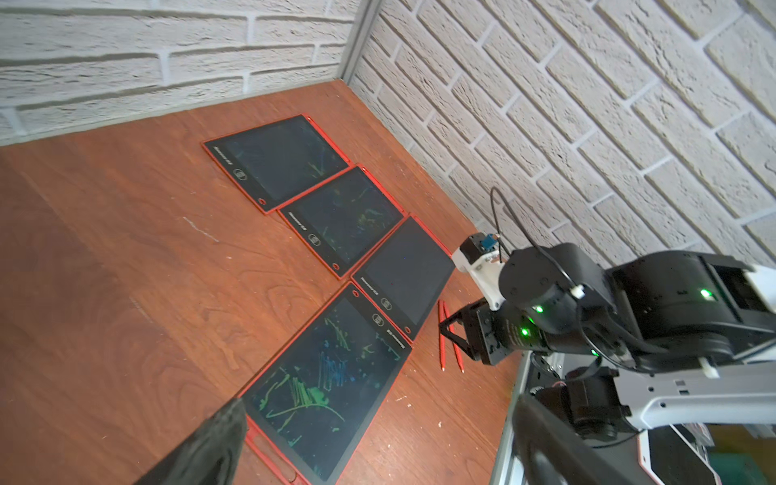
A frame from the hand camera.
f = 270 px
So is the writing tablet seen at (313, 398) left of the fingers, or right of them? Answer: That's left.
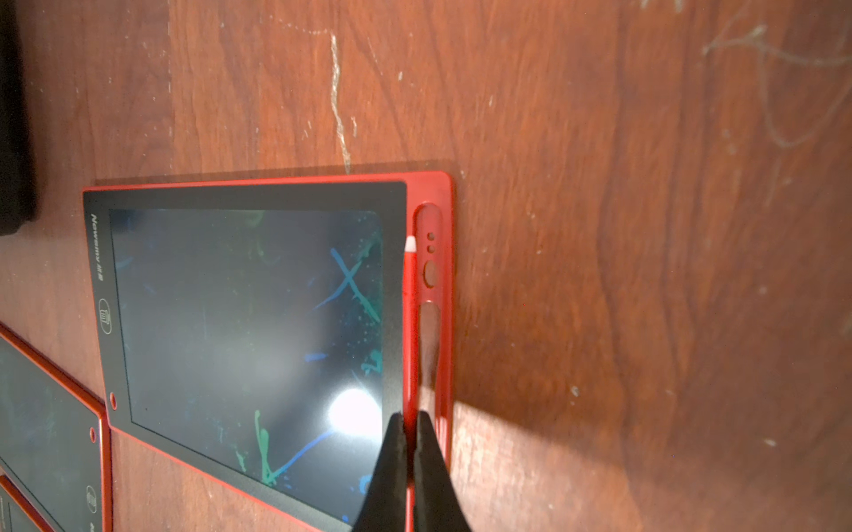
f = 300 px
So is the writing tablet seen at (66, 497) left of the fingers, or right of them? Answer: That's left.
